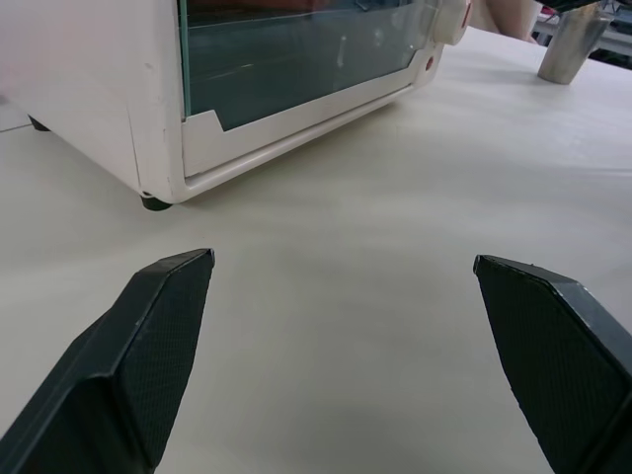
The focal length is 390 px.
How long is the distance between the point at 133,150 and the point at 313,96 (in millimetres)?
118

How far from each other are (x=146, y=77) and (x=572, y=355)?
0.552 feet

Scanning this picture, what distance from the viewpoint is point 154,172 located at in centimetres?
19.0

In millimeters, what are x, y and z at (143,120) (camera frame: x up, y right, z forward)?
(53, -77, 174)

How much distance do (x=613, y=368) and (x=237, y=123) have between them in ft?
0.630

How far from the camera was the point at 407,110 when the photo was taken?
1.267 feet

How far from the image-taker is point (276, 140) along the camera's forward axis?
24.5 cm

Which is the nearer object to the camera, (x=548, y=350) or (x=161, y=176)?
(x=548, y=350)

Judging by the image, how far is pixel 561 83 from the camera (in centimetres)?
50.6

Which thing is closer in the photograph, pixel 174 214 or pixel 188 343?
pixel 188 343

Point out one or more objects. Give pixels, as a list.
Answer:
- oven (99, 89)

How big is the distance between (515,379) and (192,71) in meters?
0.168

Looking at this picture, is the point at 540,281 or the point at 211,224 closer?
the point at 540,281

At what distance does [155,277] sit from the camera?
0.074 m

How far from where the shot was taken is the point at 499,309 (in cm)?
9.1

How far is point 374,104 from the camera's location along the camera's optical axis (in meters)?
0.324

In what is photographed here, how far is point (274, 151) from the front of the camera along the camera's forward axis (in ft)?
0.791

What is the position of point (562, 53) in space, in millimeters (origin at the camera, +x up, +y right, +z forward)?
(235, 316, 490)
